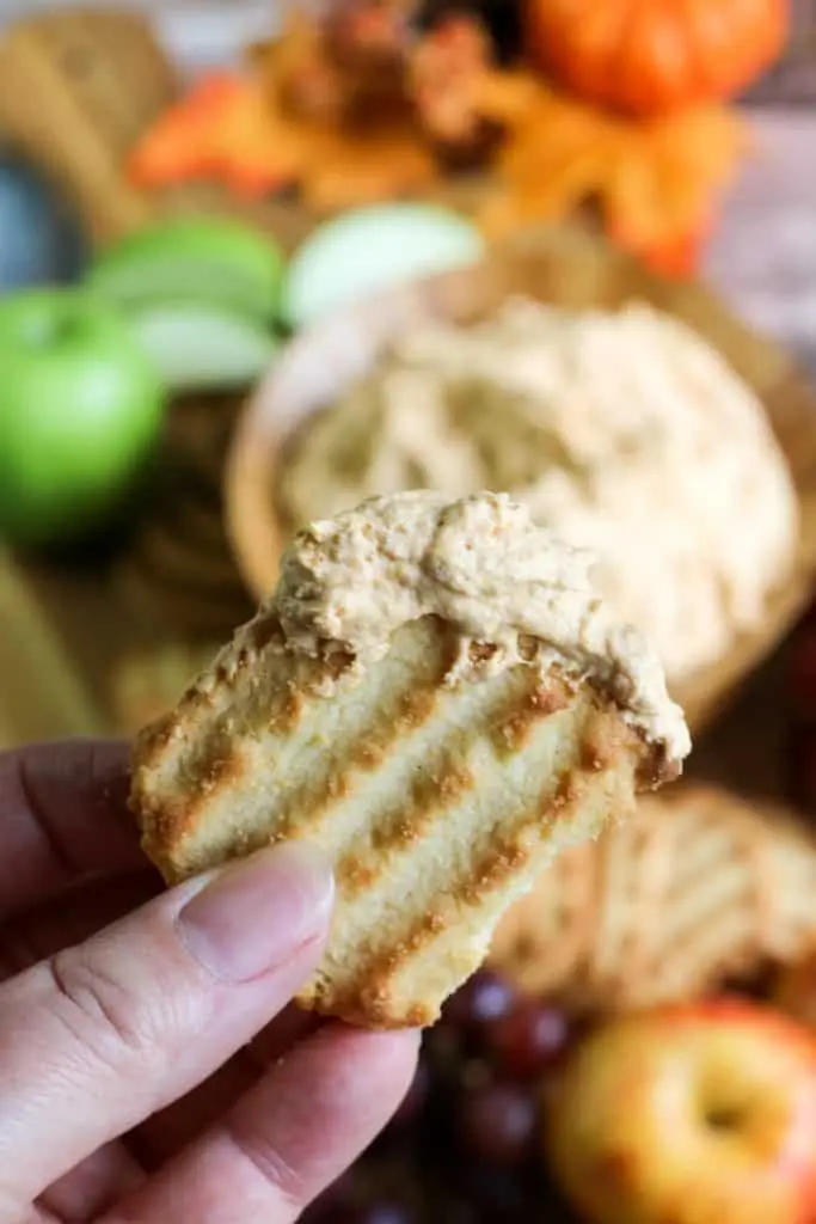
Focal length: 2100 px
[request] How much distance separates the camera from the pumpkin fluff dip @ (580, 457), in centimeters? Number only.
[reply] 50.1
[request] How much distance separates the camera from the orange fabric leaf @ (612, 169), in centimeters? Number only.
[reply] 66.9
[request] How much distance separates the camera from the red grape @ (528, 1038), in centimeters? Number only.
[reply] 45.8
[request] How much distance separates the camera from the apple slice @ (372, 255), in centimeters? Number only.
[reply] 61.9
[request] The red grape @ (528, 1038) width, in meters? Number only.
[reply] 0.018
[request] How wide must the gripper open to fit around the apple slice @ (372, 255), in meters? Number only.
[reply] 0.025
